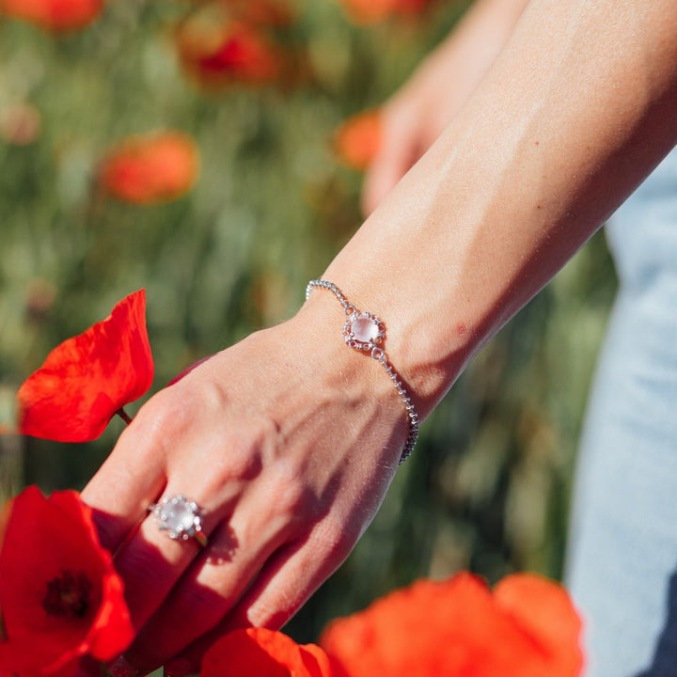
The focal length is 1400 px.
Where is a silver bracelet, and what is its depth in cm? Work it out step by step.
Position in the image: (371, 342)
Opposite edges: (332, 282), (417, 438)
Size in the image = √((417 − 332)² + (438 − 282)²) = 178 px
Real size ≈ 5.9 cm
Depth = focal length × real size / size in the image = 1400 × 5.9 / 178 = 46.4 cm
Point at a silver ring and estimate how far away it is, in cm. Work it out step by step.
Position in the image: (180, 518)
Opposite edges: (157, 502), (206, 539)
Size in the image = √((206 − 157)² + (539 − 502)²) = 61 px
Real size ≈ 1.8 cm
Depth = focal length × real size / size in the image = 1400 × 1.8 / 61 = 41.3 cm
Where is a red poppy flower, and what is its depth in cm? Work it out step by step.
Position in the image: (88, 376)
Opposite edges: (28, 434), (145, 320)
Size in the image = √((145 − 28)² + (434 − 320)²) = 163 px
Real size ≈ 4.9 cm
Depth = focal length × real size / size in the image = 1400 × 4.9 / 163 = 42.1 cm
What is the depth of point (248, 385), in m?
0.45
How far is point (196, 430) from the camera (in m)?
0.43
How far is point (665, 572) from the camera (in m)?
0.60
